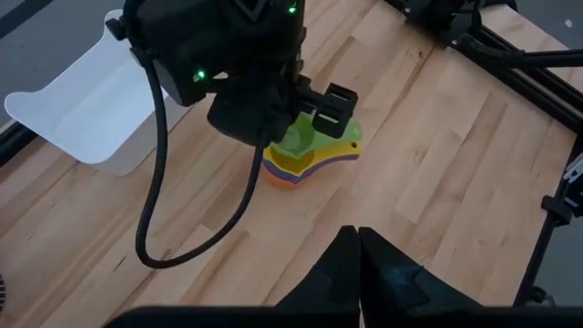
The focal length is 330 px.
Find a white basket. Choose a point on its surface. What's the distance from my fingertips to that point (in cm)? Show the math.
Where the fingertips would meet: pixel (362, 246), depth ≈ 11.0 cm
White basket: pixel (87, 113), depth ≈ 47.3 cm
Forward = object depth - fingertip depth = 47.3 - 11.0 = 36.3 cm
Right of the fingertips ≈ -35.9 cm
Down from the fingertips ≈ -12.6 cm
Distance = sqrt(forward^2 + right^2 + down^2) = sqrt(36.3^2 + (-35.9)^2 + (-12.6)^2) = 52.6 cm
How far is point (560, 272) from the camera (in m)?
1.444
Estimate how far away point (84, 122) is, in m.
0.468
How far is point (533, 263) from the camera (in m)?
0.556
